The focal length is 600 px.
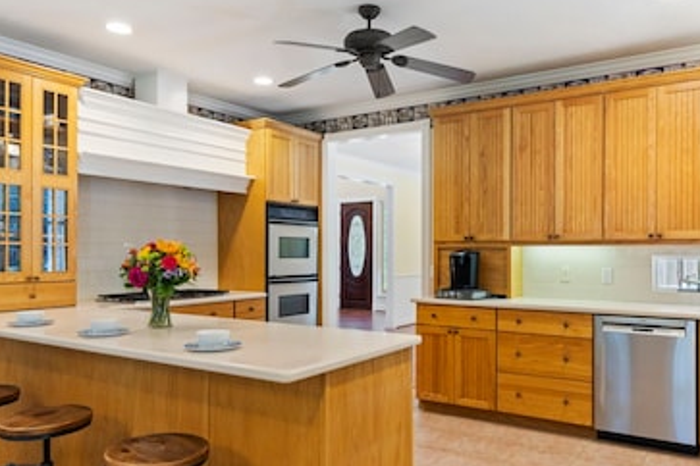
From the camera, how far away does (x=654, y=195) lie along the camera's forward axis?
3.95 m

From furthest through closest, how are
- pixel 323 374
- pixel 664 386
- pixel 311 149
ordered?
pixel 311 149, pixel 664 386, pixel 323 374

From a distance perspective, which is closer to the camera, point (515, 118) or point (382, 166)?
point (515, 118)

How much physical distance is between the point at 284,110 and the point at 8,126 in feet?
9.06

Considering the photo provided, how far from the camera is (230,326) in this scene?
118 inches

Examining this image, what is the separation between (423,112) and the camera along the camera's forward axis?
5.32 metres

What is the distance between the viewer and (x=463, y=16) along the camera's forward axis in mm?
3633

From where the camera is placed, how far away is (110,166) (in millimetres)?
4434

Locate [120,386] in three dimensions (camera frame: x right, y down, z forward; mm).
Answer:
(-1013, 682, 2662)

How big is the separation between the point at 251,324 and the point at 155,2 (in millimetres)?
1918

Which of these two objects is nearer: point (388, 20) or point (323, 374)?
point (323, 374)

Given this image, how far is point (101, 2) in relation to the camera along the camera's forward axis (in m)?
3.50

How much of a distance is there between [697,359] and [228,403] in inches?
111

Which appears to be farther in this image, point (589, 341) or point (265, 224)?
point (265, 224)

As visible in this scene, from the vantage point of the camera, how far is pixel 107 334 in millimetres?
2641

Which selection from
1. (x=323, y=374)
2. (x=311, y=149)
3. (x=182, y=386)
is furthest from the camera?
(x=311, y=149)

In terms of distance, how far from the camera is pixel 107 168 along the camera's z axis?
442 centimetres

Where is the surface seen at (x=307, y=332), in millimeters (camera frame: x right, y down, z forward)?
(-191, 458, 2740)

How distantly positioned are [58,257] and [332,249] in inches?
103

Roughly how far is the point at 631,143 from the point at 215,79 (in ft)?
10.5

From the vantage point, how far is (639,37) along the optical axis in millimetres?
3944

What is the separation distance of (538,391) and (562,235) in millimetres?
1126

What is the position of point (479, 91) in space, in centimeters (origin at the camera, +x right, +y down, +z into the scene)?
(108, -117, 501)
